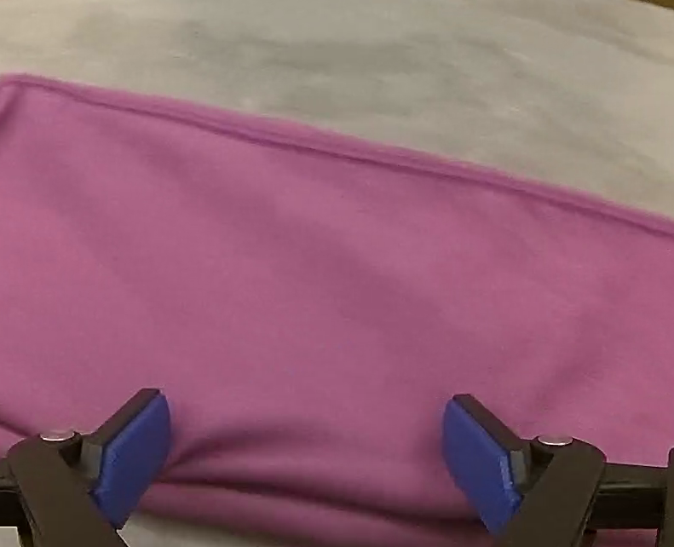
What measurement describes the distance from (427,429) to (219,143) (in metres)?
0.130

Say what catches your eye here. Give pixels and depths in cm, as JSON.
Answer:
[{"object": "marbled table", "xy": [388, 13], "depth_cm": 38.6}, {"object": "trousers", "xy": [218, 243], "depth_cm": 20.3}]

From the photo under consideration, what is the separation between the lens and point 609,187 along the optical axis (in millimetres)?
256

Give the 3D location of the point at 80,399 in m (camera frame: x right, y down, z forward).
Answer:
(-0.068, 0.033, 0.156)

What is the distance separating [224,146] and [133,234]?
49 millimetres

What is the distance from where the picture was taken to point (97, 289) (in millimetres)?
189

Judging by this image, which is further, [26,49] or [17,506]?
[26,49]

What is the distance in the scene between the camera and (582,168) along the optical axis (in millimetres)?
266

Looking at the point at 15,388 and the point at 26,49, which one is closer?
the point at 15,388

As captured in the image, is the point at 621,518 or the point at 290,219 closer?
the point at 621,518

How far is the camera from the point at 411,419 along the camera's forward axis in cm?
16.3

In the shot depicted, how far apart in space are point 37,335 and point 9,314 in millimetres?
14

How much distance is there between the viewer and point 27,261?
0.196 meters

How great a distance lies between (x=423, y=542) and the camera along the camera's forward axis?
0.129 metres

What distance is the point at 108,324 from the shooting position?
0.594 feet

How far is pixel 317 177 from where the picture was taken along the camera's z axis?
22.0cm

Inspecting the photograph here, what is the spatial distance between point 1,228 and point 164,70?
15.1 centimetres

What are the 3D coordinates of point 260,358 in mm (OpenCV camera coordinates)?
(-21, 24, 176)
